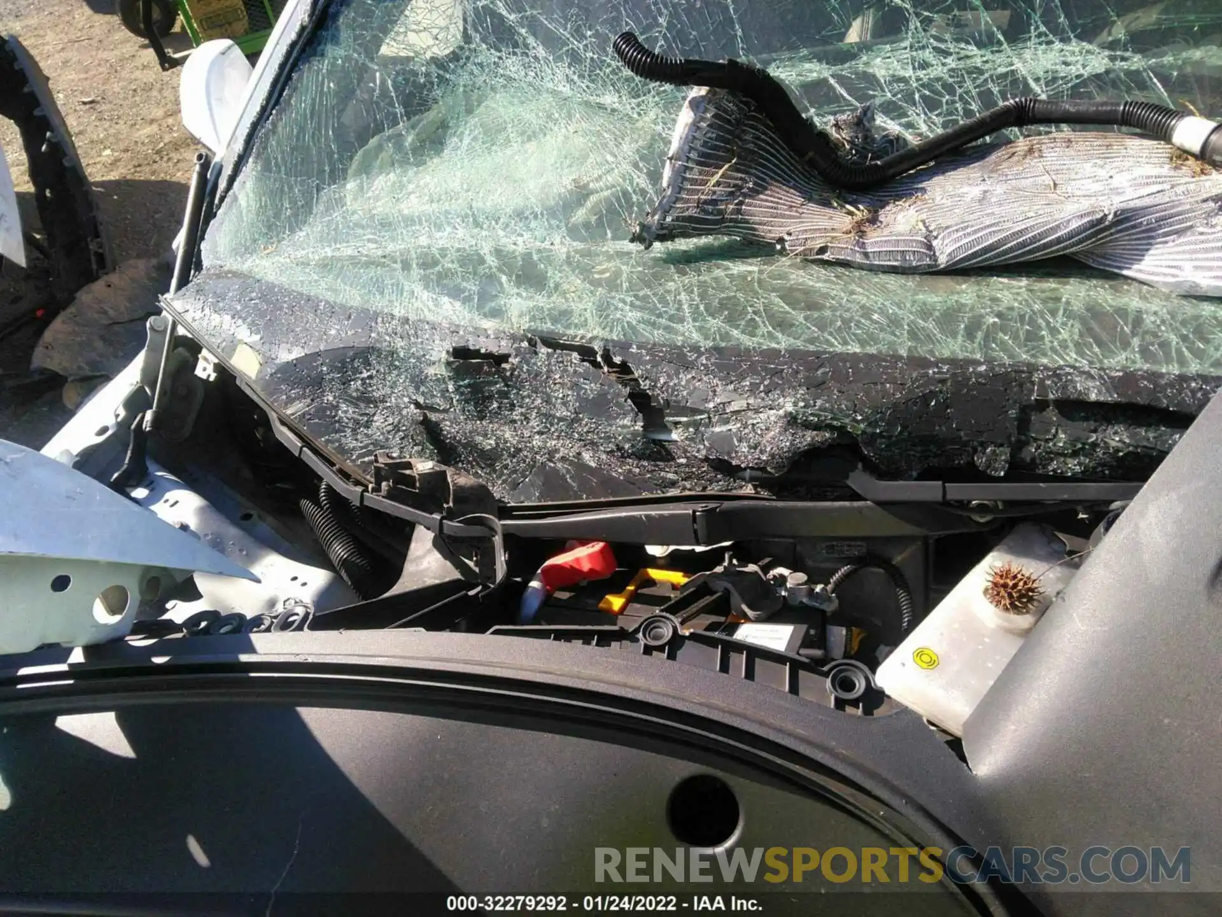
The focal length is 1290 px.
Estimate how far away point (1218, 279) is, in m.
1.39
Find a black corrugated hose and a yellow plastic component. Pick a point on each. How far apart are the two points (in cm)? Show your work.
Black corrugated hose: at (345, 547), depth ~ 171.9 cm
Yellow plastic component: at (636, 583), depth ~ 152.8 cm
Difference across the image ~ 38.4 cm
Depth difference = 171.9 - 152.8 = 19.1 cm
Distance = sqrt(difference across the image**2 + depth difference**2) = sqrt(38.4**2 + 19.1**2) = 42.9 cm
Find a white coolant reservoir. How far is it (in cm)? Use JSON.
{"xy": [977, 628], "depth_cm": 131.4}
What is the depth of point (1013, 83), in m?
1.70
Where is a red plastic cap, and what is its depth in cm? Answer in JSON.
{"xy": [577, 566], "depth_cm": 152.4}
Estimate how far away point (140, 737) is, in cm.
132.8
